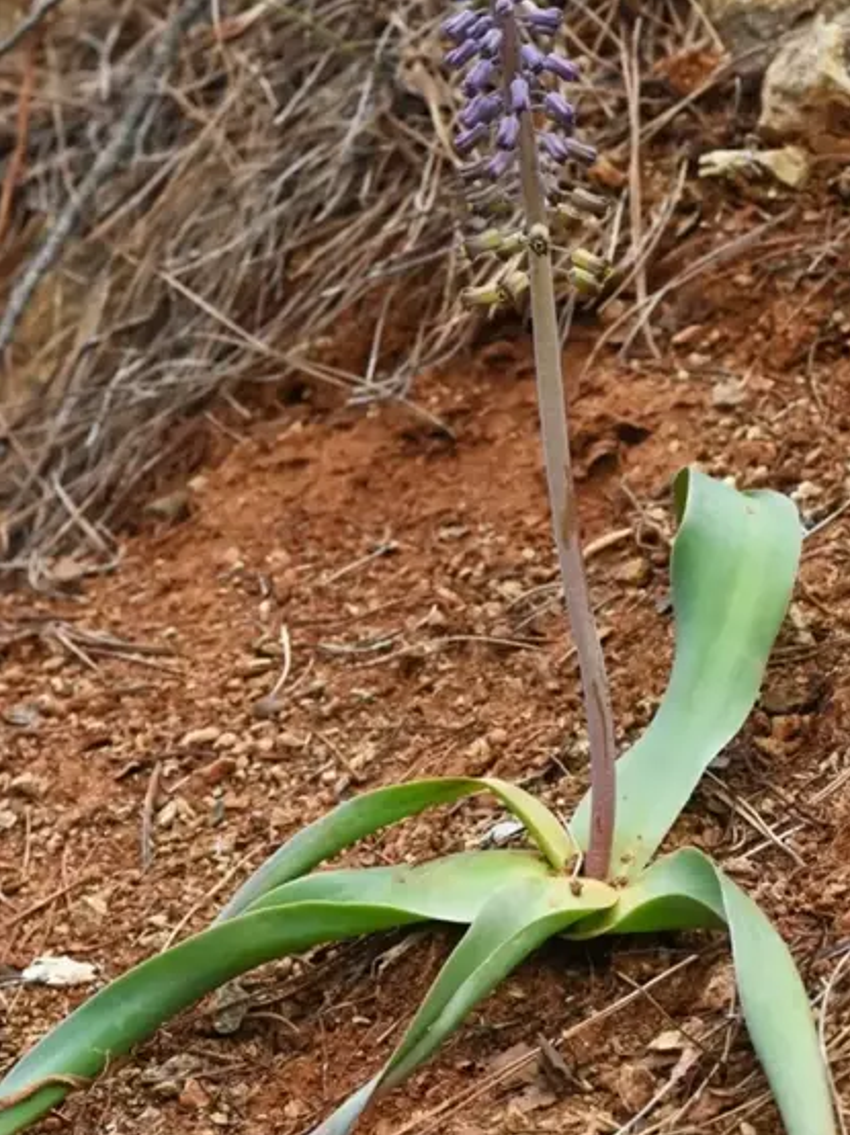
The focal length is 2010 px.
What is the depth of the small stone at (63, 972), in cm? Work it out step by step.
Edges: (20, 972), (97, 972)
True size ≈ 8.6 cm
Size in pixels = 97 - 20 = 77 px
Distance from the camera = focal length * true size / size in pixels = 2010 * 8.6 / 77 = 224.5 cm
